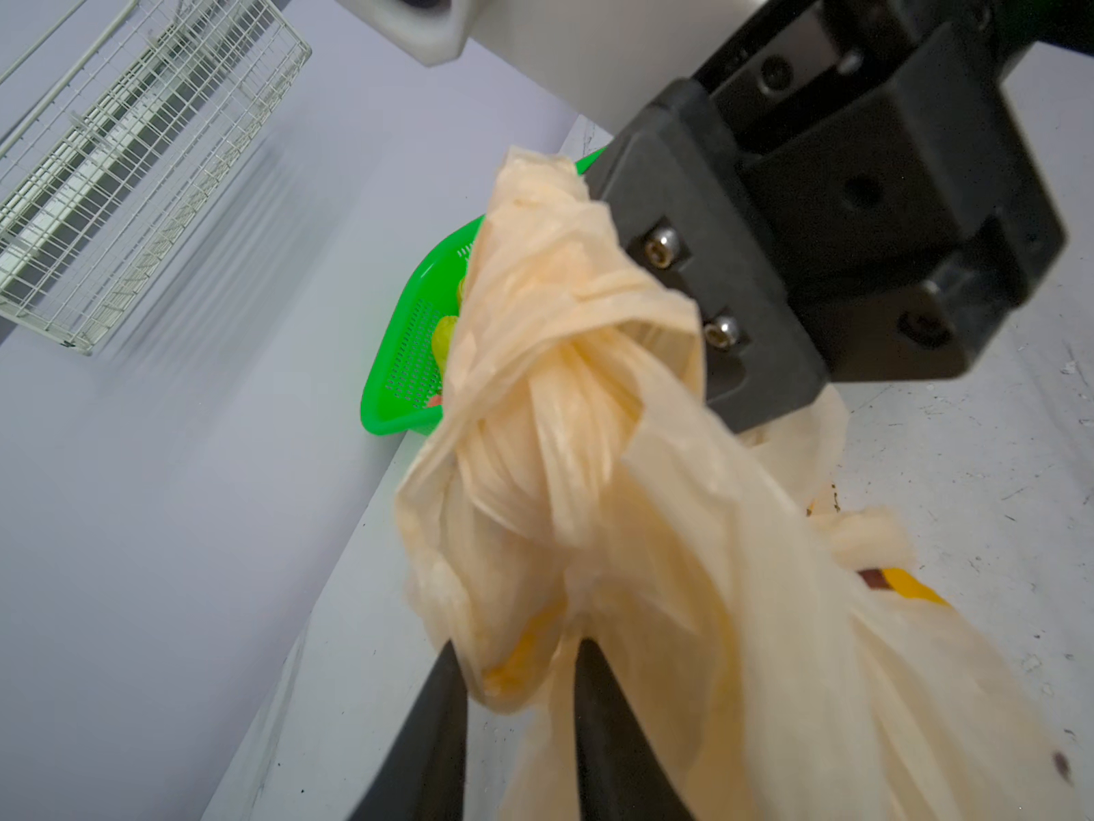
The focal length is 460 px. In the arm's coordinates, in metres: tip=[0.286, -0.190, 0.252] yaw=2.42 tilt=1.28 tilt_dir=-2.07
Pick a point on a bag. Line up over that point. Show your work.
Bag: at (588, 511)
Going straight down, the gripper lands at: (520, 671)
Gap right in the picture ≈ 0.033 m
Gap up in the picture ≈ 0.011 m
Picture right, in the arm's axes = (cos(yaw), sin(yaw)) = (cos(2.42), sin(2.42)) = (-0.751, 0.661)
Picture up, in the arm's axes = (-sin(yaw), cos(yaw)) = (-0.661, -0.751)
Move = gap right * picture right + gap up * picture up = 0.033 * (-0.751, 0.661) + 0.011 * (-0.661, -0.751) = (-0.032, 0.014) m
New position = tip + move = (0.286, -0.190) + (-0.032, 0.014) = (0.254, -0.176) m
Distance to move = sqrt((-0.032)^2 + 0.014^2) = 0.035 m
Lined up before the move (within 0.02 m)? 0.035 >= 0.02, so no
